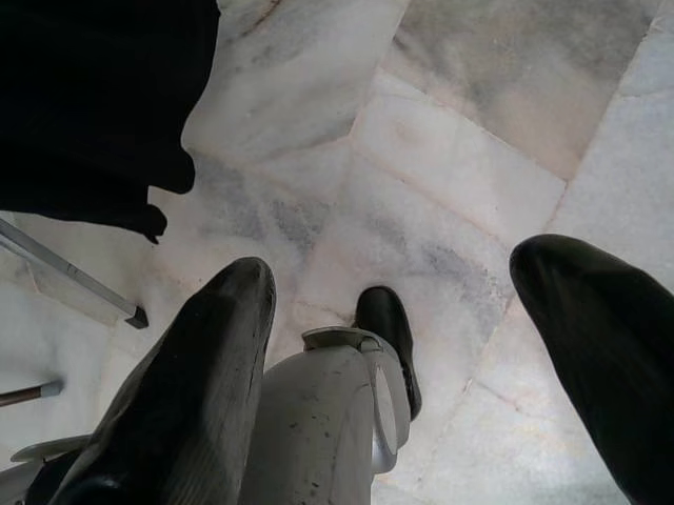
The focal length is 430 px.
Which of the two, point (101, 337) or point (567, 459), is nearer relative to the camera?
point (567, 459)

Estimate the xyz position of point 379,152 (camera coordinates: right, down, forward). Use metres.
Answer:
(0.063, -0.144, 0.635)

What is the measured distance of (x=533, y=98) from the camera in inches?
23.46

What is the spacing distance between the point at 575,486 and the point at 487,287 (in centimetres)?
29.5

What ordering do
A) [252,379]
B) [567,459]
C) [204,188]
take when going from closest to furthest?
[252,379], [567,459], [204,188]

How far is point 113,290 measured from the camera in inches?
28.60

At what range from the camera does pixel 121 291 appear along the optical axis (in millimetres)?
723

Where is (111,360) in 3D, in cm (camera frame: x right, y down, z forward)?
(-38.6, 19.0, 72.8)

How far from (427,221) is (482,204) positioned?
8.1 centimetres

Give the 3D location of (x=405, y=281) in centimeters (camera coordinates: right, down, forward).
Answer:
(10.1, 4.8, 62.6)

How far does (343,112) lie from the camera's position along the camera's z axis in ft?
2.12

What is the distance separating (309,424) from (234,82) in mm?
638

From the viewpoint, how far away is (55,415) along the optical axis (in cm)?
75.4

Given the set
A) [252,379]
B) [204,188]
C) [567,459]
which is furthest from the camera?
[204,188]

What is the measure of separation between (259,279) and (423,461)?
2.062ft

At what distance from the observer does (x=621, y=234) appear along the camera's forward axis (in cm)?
57.5

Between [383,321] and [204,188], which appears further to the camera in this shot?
[204,188]

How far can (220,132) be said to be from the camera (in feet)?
2.25

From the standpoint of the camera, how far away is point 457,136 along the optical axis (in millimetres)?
615

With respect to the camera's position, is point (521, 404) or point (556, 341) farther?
point (521, 404)

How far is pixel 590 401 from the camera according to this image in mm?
76

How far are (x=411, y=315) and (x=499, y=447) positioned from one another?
0.727 ft

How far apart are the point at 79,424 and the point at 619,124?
0.97 metres
